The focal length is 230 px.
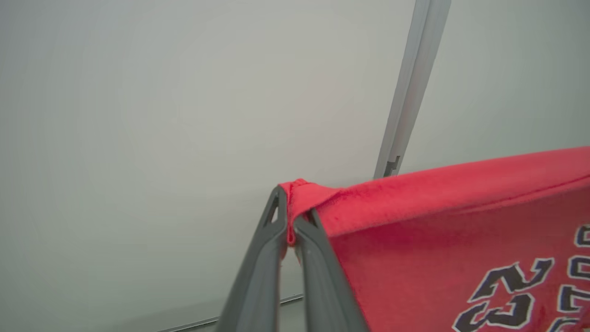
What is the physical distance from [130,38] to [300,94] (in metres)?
0.209

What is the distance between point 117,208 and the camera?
0.330 meters

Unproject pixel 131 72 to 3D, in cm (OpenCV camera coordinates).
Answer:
(-18.8, -11.9, 25.4)

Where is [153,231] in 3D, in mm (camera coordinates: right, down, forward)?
(-226, 90, 359)

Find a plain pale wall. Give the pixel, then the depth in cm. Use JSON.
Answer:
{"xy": [138, 115], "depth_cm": 27.8}

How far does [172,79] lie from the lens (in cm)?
27.1

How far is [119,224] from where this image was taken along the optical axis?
34.1 cm

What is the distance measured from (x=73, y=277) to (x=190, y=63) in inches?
16.72

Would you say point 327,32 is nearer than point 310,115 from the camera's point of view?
Yes

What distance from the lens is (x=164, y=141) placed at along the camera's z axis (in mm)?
305

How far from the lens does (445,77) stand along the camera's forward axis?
0.385 m

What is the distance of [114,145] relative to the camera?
28.8 cm

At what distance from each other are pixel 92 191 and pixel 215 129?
195 millimetres

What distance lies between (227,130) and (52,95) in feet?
0.660

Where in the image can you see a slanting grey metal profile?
[410,88]

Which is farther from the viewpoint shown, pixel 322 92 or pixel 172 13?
pixel 322 92

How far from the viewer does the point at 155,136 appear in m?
0.298

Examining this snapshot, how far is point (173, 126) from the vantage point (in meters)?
0.299
